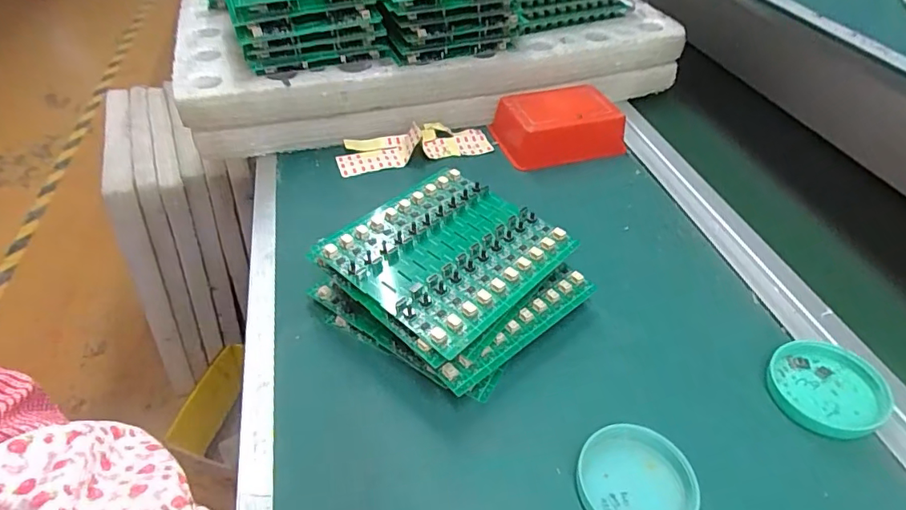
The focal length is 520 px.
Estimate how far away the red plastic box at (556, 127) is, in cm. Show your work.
Edges: (491, 135), (625, 116)
Real size ≈ 14.3 cm
Apparent size = √((625 − 491)² + (135 − 116)²) = 135 px
Distance = focal length × real size ÷ apparent size = 520 × 14.3 ÷ 135 = 55.1 cm
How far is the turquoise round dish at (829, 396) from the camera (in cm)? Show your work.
Edges: (768, 390), (890, 390)
Real size ≈ 8.0 cm
Apparent size = 890 − 768 = 122 px
Distance = focal length × real size ÷ apparent size = 520 × 8.0 ÷ 122 = 34.1 cm
